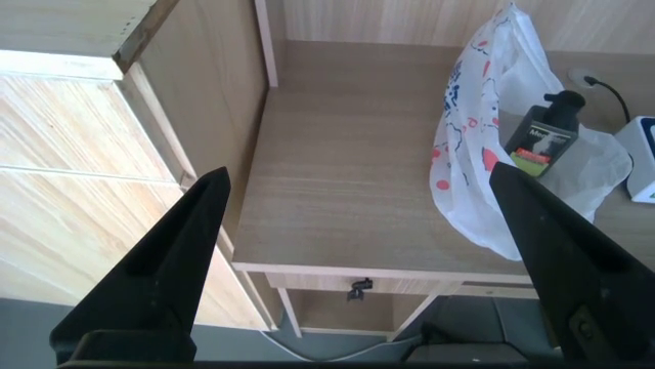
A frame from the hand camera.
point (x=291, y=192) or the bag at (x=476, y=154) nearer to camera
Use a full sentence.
In the comparison between point (x=291, y=192) and the bag at (x=476, y=154), the closer to the camera is the bag at (x=476, y=154).
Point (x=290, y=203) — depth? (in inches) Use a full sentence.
Point (x=290, y=203) is at a depth of 18 in.
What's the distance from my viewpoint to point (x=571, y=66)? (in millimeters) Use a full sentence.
The range from the camera to point (x=571, y=66) is 645 mm.
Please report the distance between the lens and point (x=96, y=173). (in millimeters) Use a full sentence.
Point (x=96, y=173) appears at a camera distance of 350 mm.
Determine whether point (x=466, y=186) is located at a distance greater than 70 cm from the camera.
Nope
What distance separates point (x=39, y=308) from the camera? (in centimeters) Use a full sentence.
The depth of point (x=39, y=308) is 108 cm.
